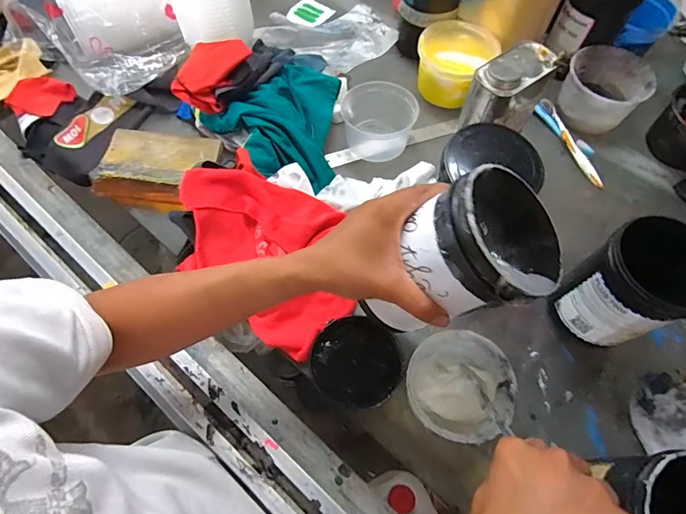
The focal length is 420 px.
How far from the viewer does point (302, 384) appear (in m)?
1.240

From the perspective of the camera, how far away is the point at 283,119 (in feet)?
1.982

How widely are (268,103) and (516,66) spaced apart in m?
0.340

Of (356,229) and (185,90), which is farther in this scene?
(185,90)

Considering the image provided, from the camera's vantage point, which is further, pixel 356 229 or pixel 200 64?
pixel 200 64

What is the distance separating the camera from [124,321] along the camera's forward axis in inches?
14.04

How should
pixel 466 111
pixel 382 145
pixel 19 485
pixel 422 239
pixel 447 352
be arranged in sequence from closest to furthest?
pixel 19 485 < pixel 422 239 < pixel 447 352 < pixel 466 111 < pixel 382 145

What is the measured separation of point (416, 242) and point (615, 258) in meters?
0.253

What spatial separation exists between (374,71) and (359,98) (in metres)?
0.131

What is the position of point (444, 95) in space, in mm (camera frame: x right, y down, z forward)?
(167, -267, 688)

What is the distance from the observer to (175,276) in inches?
14.93

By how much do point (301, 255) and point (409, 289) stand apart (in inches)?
3.73

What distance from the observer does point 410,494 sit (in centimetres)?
92.8

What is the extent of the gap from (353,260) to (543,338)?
0.338 meters

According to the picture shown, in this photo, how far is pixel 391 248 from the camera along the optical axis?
34.6cm

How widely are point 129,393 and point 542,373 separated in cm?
79.7

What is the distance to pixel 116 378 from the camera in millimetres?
873

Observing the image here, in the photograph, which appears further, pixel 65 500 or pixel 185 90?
pixel 185 90

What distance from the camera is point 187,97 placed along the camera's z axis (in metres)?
0.612

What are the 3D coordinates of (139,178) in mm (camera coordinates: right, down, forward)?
(-303, -117, 619)

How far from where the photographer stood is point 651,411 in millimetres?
485

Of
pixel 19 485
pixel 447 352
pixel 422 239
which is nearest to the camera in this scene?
pixel 19 485

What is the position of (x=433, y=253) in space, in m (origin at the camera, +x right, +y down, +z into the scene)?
(0.071, -0.002, 0.324)
